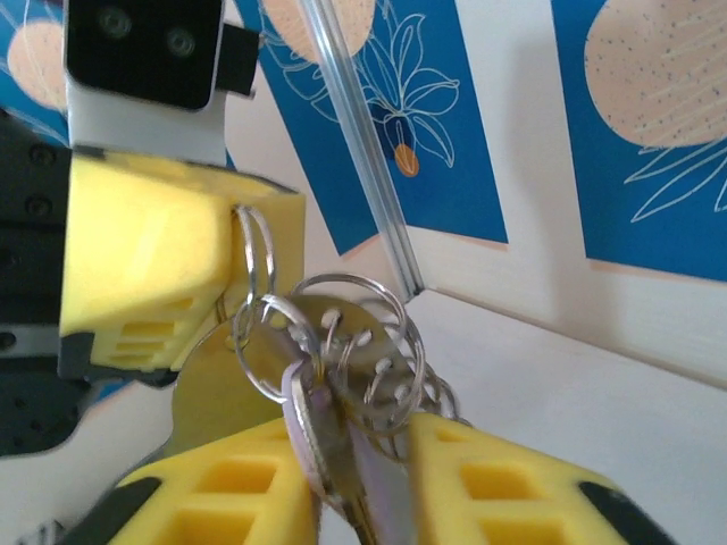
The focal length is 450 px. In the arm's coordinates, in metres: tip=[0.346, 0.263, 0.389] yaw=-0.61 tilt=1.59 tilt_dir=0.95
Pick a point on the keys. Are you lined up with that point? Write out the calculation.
Keys: pixel (312, 437)
Spot straight below the gripper: (367, 431)
Offset right in the picture ≈ -0.003 m
Offset up in the picture ≈ -0.017 m
Picture right, in the arm's axes = (cos(yaw), sin(yaw)) = (cos(-0.61), sin(-0.61)) = (0.820, -0.573)
Picture up, in the arm's axes = (-sin(yaw), cos(yaw)) = (0.573, 0.820)
Move = offset right * picture right + offset up * picture up = -0.003 * (0.820, -0.573) + (-0.017) * (0.573, 0.820) = (-0.012, -0.012) m
Target = tip + move = (0.346, 0.263) + (-0.012, -0.012) = (0.334, 0.251) m
Distance to move = sqrt((-0.012)^2 + (-0.012)^2) = 0.017 m
Lined up (within 0.02 m)? 0.017 < 0.02, so yes
